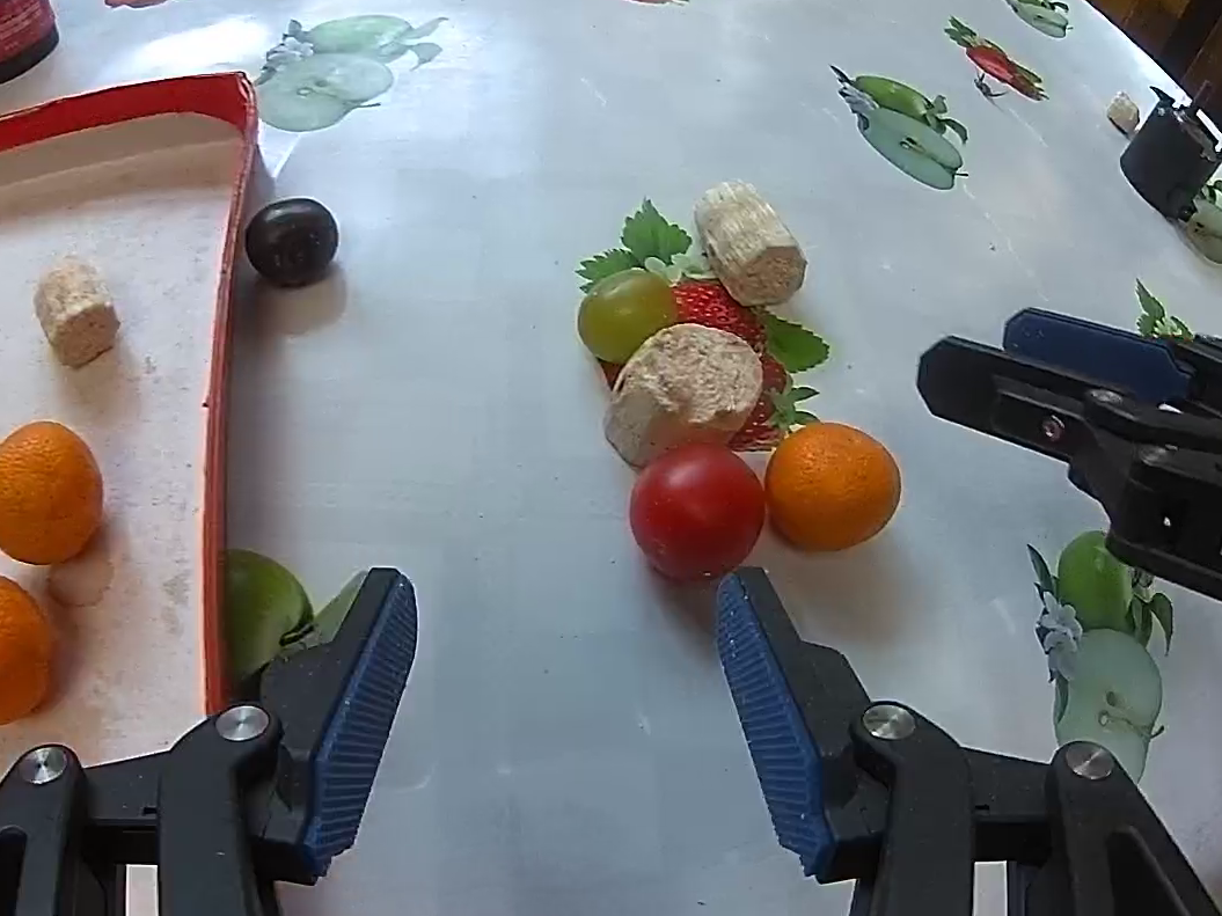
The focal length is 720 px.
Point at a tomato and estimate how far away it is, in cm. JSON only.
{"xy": [700, 505], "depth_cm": 15.7}
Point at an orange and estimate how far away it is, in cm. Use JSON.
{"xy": [36, 489], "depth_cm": 13.0}
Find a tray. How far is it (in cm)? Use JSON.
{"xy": [152, 149], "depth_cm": 22.5}
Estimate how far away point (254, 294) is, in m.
0.203
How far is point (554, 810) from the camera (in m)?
0.140
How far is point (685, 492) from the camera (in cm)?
15.8
